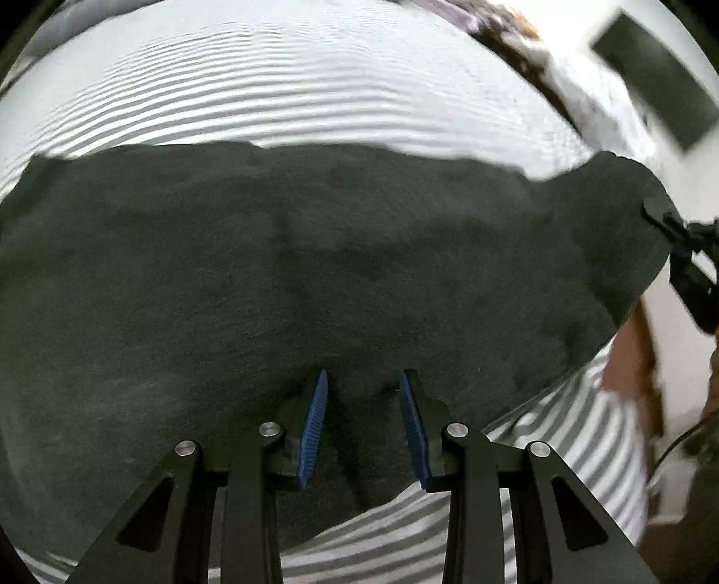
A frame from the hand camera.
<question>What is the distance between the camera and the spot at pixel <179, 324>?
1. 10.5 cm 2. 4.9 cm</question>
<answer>1</answer>
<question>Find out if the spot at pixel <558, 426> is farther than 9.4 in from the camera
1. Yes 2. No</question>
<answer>2</answer>
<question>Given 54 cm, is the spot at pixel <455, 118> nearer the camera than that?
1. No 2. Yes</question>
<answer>2</answer>
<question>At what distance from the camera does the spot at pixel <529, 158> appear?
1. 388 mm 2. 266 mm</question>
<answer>2</answer>
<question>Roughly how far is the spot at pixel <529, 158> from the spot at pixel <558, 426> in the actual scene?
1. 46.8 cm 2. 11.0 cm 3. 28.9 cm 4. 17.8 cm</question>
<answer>3</answer>
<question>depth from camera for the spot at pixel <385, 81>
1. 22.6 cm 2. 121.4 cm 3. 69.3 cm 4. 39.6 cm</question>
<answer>1</answer>
